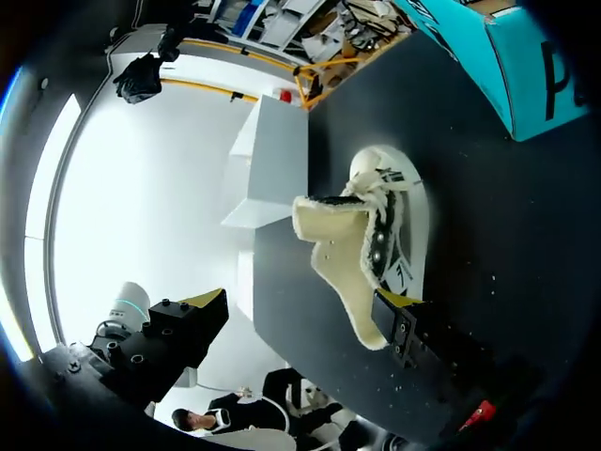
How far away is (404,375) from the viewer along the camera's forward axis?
0.181 meters

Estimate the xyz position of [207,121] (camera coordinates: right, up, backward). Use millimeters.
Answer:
(-796, 855, -1373)

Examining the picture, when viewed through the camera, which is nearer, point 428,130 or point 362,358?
point 428,130

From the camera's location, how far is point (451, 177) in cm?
17.9

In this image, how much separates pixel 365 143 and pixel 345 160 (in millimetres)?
56

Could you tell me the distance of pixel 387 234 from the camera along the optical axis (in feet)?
0.586

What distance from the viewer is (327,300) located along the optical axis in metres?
0.350

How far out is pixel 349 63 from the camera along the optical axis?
1.369 metres

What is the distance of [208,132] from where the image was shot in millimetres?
1382

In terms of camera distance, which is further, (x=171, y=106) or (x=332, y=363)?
(x=171, y=106)

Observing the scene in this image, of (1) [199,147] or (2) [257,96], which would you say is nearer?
(1) [199,147]

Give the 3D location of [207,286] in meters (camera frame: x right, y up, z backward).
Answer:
(-0.715, -0.471, -1.326)

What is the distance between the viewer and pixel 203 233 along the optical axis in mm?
1346

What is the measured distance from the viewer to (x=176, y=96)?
47.03 inches

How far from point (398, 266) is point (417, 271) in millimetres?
32

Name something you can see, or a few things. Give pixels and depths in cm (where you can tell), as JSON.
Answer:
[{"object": "shoe", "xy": [379, 235], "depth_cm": 17.2}, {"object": "white box", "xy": [271, 159], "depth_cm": 41.4}, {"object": "shoebox", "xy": [506, 67]}]

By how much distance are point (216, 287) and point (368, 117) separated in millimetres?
1470

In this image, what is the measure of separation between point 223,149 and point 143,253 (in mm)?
1030
